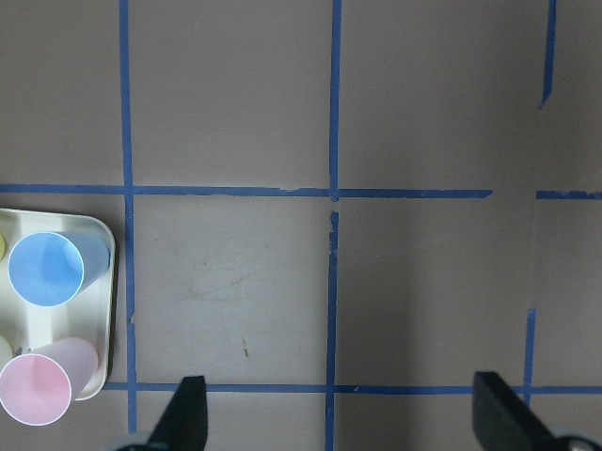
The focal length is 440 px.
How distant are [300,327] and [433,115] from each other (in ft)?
0.965

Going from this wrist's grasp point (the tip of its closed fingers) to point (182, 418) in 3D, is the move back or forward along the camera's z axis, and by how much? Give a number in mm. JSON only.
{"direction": "back", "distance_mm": 41}

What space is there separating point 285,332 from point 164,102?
0.997 feet

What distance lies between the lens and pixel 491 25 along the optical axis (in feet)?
1.620

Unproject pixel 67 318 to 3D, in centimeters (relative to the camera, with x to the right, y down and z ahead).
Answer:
(-28.3, 10.9, 52.2)

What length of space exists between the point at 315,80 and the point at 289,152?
0.087 meters

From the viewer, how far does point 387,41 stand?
1.624ft

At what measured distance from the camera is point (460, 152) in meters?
0.507

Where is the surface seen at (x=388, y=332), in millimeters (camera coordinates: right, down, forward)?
(103, 127, 526)

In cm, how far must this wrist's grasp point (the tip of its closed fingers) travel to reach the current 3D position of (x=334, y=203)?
36.2

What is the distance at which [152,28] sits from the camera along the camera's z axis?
0.492 metres

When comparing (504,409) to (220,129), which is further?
(220,129)

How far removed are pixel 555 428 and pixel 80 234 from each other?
0.608m

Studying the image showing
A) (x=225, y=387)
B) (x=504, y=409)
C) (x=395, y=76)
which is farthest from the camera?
(x=225, y=387)

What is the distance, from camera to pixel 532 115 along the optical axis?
0.503m

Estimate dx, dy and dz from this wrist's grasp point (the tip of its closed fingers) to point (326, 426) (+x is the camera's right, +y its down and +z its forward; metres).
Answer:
(0.016, 0.188, 0.377)

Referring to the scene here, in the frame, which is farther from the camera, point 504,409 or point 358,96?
point 358,96

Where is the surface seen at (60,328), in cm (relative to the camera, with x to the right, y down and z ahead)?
(-29.2, 12.2, 52.3)

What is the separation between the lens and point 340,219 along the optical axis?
0.513 meters

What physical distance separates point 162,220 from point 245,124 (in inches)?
5.87

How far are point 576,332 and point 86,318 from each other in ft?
1.940

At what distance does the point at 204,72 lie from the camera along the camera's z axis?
1.631 ft

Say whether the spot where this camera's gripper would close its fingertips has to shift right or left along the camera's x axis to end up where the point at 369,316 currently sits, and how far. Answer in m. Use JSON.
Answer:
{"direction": "right", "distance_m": 0.066}

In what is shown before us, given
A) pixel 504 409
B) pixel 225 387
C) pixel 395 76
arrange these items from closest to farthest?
1. pixel 504 409
2. pixel 395 76
3. pixel 225 387

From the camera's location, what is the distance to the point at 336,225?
0.514 metres

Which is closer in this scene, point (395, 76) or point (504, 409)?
point (504, 409)

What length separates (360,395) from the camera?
21.01 inches
